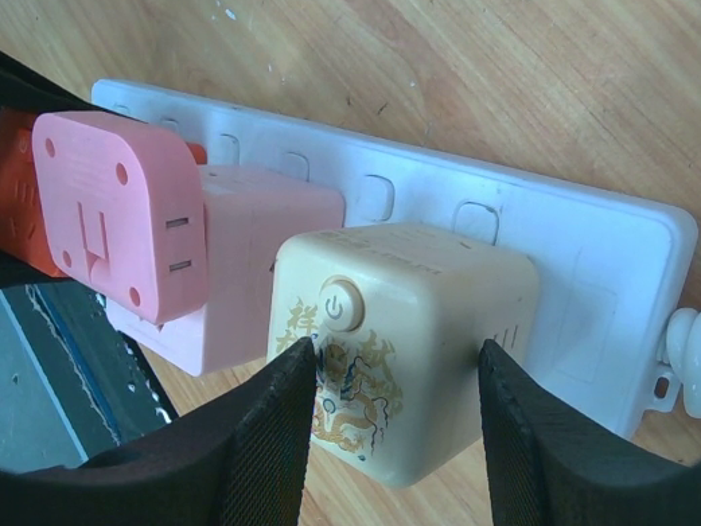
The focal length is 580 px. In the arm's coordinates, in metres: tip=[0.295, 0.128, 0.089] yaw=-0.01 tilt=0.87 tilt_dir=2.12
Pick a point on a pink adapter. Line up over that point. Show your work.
Pink adapter: pixel (259, 207)
Where the gripper would land: (399, 351)
Error right in the picture ≈ -0.056 m
Error up in the picture ≈ 0.034 m
Picture right, in the arm's axes = (cos(yaw), sin(yaw)) = (cos(-0.01), sin(-0.01)) = (1.000, -0.010)
Picture up, in the arm's axes = (-sin(yaw), cos(yaw)) = (0.010, 1.000)
Move = error right * picture right + error up * picture up = -0.056 * (1.000, -0.010) + 0.034 * (0.010, 1.000) = (-0.056, 0.035) m
Goal = tip + move = (0.295, 0.128) + (-0.056, 0.035) = (0.239, 0.163) m
Length of the move = sqrt((-0.056)^2 + 0.035^2) = 0.066 m
Lined up already (within 0.02 m)? 0.066 >= 0.02, so no
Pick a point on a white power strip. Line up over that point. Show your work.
White power strip: pixel (607, 241)
Where the gripper would land: (399, 351)
Error right in the picture ≈ 0.041 m
Error up in the picture ≈ 0.026 m
Picture right, in the arm's axes = (cos(yaw), sin(yaw)) = (cos(-0.01), sin(-0.01)) = (1.000, -0.010)
Picture up, in the arm's axes = (-sin(yaw), cos(yaw)) = (0.010, 1.000)
Move = error right * picture right + error up * picture up = 0.041 * (1.000, -0.010) + 0.026 * (0.010, 1.000) = (0.041, 0.026) m
Goal = tip + move = (0.295, 0.128) + (0.041, 0.026) = (0.336, 0.154) m
Length of the move = sqrt(0.041^2 + 0.026^2) = 0.049 m
Lined up already (within 0.02 m)? 0.049 >= 0.02, so no
